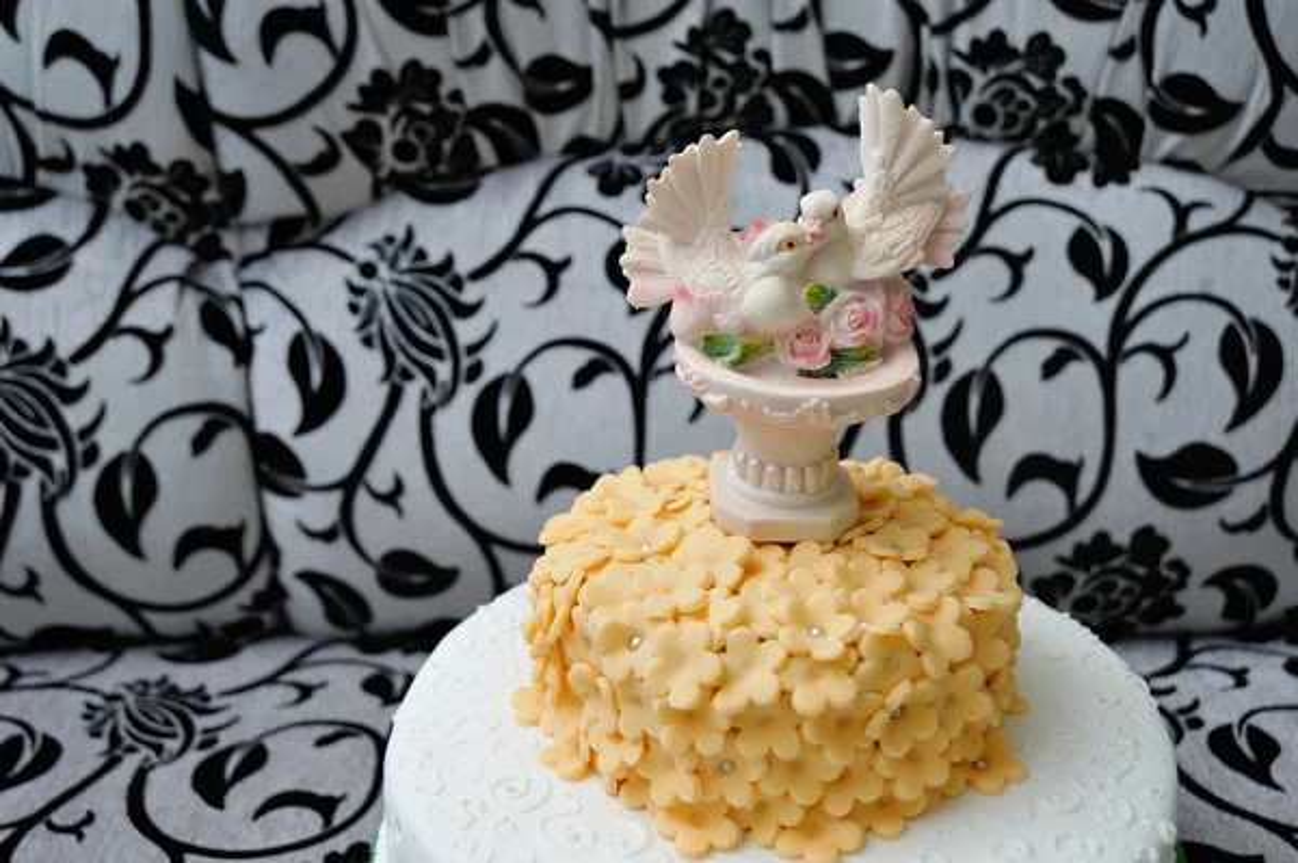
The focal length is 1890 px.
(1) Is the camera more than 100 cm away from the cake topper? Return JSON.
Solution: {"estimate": false}
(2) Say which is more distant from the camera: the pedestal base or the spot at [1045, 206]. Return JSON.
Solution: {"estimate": "spot at [1045, 206]"}
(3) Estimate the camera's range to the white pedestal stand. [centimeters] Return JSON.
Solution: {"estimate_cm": 49.9}
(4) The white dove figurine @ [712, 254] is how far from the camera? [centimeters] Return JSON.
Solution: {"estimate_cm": 49.4}
